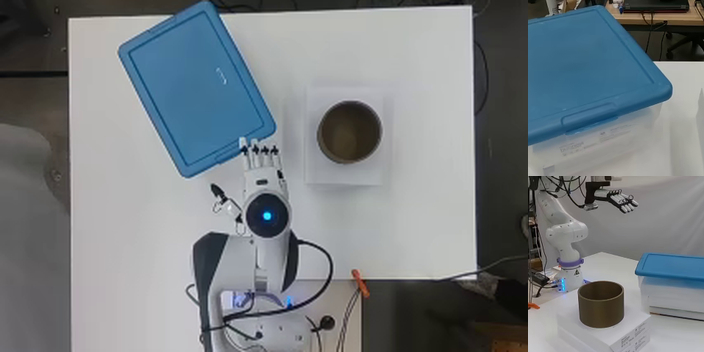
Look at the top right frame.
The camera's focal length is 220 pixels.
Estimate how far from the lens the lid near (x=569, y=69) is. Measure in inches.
That's 17.7 in.
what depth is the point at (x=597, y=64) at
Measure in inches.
Around 17.9 in.
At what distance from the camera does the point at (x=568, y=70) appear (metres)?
I'd estimate 0.449 m.
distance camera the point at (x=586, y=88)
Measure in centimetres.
The camera is 40.6 cm from the point at (x=586, y=88).
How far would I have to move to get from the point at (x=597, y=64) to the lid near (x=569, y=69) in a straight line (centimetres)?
My estimate is 5.7 cm.
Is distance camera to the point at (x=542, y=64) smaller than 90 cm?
Yes.
